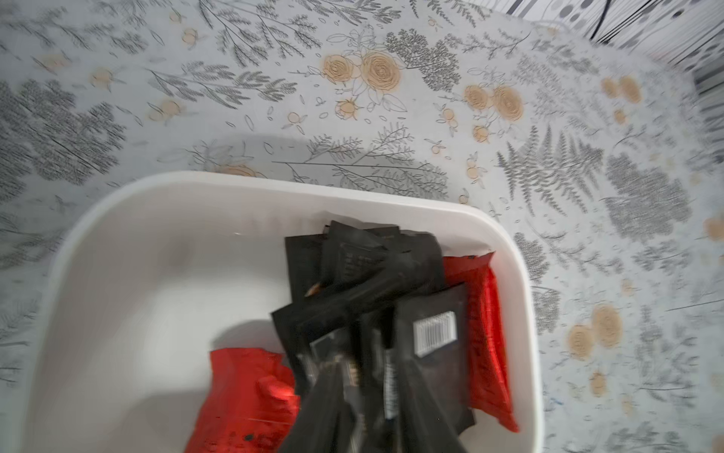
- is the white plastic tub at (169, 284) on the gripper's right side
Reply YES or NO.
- NO
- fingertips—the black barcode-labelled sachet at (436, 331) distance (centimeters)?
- approximately 6.7 centimetres
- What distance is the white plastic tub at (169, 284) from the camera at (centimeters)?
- approximately 16.4 centimetres
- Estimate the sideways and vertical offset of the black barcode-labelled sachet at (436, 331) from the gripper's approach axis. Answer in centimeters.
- 4.0 centimetres to the right / 2.9 centimetres down
